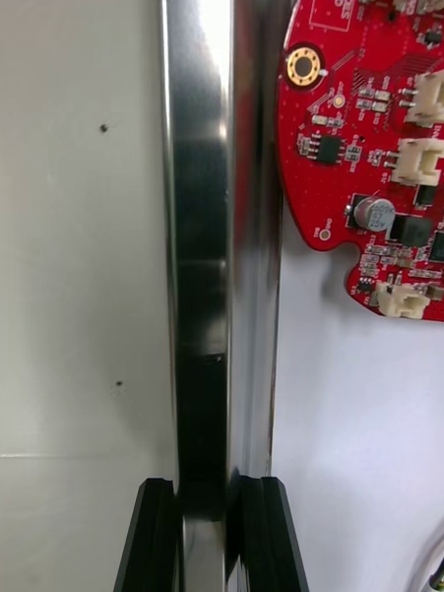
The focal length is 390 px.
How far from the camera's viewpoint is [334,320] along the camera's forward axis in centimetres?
13.9

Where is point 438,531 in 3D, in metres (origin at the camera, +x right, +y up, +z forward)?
(0.093, -0.102, 0.167)

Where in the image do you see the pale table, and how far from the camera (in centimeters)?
(72, 231), 12.9 centimeters

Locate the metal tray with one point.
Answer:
(203, 231)

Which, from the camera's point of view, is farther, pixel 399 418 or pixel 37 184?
pixel 399 418

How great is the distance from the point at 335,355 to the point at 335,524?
81mm

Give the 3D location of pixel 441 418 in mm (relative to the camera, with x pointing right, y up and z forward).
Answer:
(85, -47, 150)

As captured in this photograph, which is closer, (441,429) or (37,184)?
(37,184)

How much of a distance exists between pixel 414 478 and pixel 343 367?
0.06m

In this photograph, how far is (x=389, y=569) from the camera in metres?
0.17

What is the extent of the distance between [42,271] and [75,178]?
0.03 m

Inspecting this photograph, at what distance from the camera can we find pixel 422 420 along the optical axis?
151 mm

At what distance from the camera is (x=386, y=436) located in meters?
0.15

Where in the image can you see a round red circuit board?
[384, 134]

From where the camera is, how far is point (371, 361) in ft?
0.47

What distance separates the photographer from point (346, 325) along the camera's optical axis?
13.9 centimetres

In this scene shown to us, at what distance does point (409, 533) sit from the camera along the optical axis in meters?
0.17

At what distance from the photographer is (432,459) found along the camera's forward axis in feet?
0.51

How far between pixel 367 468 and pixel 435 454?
27 mm
